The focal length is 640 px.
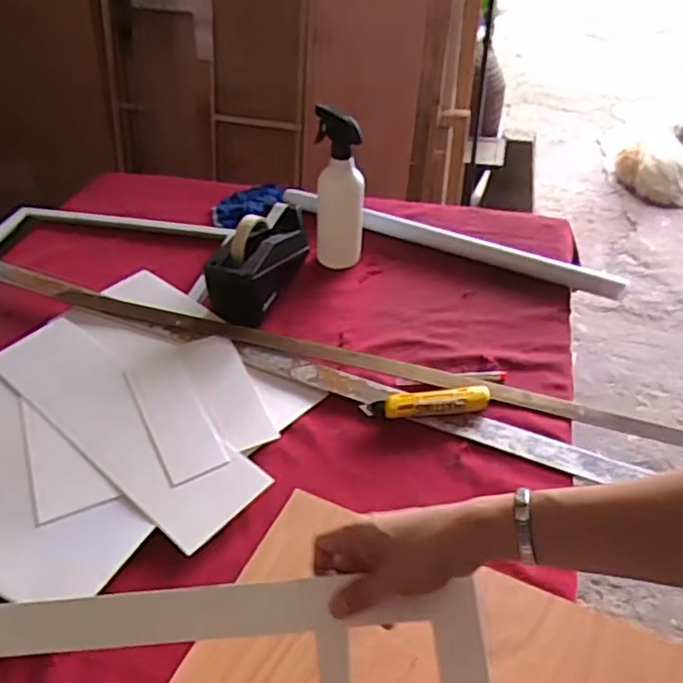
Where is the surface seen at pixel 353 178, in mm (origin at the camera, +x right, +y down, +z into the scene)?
(18, -239, 941)

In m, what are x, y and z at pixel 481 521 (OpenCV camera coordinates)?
(0.096, 0.123, 0.440)

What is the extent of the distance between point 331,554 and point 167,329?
47.7 centimetres

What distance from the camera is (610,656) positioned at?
0.566 m

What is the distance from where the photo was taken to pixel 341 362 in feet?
2.737

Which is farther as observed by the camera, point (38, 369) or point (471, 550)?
point (38, 369)

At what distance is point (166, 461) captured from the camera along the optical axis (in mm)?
711

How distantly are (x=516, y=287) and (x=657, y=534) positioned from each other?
61.3 cm

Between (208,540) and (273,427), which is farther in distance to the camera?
(273,427)

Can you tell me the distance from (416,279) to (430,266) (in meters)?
0.048

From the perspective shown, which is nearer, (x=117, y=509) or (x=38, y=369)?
(x=117, y=509)

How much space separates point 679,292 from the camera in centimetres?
221.7

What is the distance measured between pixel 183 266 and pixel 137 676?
27.42 inches

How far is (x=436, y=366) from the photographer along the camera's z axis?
849 mm

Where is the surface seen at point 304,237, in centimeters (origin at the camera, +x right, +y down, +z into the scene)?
(-5.9, -16.4, 101.0)

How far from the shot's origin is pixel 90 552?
627 mm

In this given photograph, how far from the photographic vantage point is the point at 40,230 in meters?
1.140

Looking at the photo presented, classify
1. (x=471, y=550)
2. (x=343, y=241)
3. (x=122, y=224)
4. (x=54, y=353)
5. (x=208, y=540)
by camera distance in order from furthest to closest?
(x=122, y=224) → (x=343, y=241) → (x=54, y=353) → (x=208, y=540) → (x=471, y=550)

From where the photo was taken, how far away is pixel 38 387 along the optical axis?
0.805 metres

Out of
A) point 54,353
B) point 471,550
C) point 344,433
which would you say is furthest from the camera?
point 54,353

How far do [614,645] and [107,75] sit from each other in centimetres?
193.7

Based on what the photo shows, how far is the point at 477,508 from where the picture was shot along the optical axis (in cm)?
45.0

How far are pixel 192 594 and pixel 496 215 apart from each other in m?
0.832
